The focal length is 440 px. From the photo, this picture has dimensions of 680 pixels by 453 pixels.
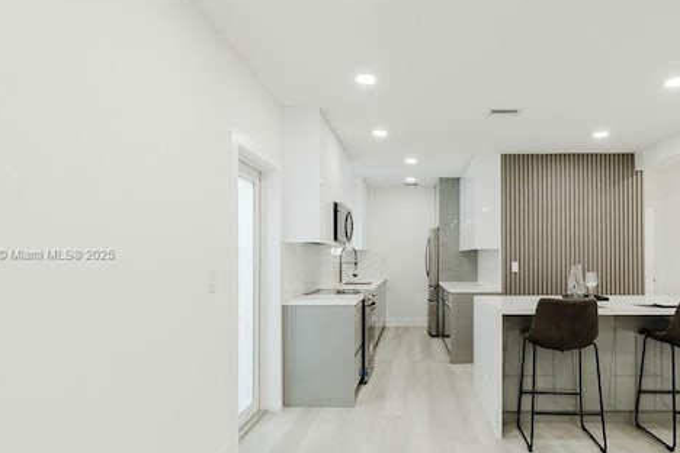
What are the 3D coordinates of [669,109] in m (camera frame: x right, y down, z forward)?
(2.94, -1.05, 3.66)

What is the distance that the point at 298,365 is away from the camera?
3.70 metres

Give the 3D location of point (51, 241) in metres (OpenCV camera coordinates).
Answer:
(-0.88, 0.05, 1.46)

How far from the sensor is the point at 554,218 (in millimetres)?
5265

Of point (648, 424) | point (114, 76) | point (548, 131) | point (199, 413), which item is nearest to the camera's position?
point (114, 76)

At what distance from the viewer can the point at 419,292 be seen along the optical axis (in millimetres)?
7933

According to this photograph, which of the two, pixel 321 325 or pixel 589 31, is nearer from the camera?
pixel 589 31

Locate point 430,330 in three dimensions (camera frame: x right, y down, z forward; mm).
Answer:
(1470, 1669, 6779)

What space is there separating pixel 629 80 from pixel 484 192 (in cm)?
239

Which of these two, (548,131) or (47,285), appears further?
(548,131)

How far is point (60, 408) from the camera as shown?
4.79 feet

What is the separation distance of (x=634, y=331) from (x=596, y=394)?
0.56m

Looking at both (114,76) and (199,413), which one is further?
(199,413)

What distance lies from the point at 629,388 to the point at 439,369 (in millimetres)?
2093

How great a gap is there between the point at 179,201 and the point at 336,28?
1.32 metres

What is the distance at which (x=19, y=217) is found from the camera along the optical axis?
1.36m

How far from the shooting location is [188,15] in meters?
2.35

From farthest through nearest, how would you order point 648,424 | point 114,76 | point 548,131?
1. point 548,131
2. point 648,424
3. point 114,76

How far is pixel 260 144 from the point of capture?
3350 mm

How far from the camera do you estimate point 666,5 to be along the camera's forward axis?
2.17m

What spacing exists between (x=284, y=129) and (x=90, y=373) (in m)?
2.73

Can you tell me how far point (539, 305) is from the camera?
2.73 meters

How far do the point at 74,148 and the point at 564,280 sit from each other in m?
5.28
